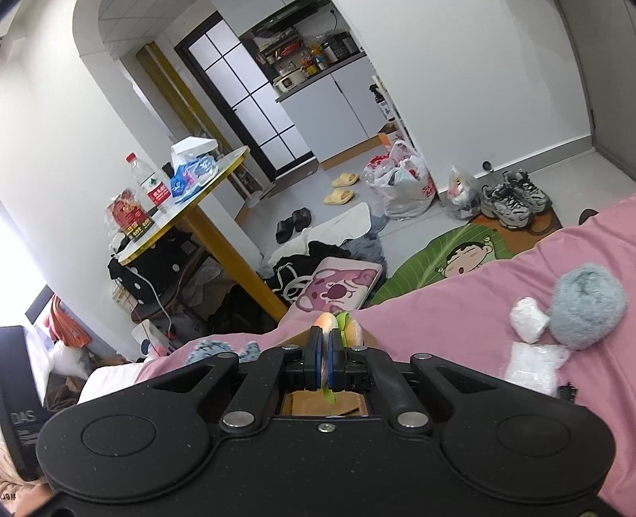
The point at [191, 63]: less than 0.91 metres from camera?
Nope.
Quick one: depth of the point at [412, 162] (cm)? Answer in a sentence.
Seen from the camera, the point at [412, 162] lies at a depth of 113.6 centimetres.
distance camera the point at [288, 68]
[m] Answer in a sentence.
The range from the camera to the point at [288, 68] is 2.058 metres.
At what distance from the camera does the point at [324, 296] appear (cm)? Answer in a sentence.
The range from the camera to the point at [324, 296] is 100.9 centimetres.
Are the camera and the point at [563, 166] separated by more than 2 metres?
Nope.
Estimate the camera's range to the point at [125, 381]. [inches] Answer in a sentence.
From the lens, the point at [125, 381] is about 25.4 inches away.
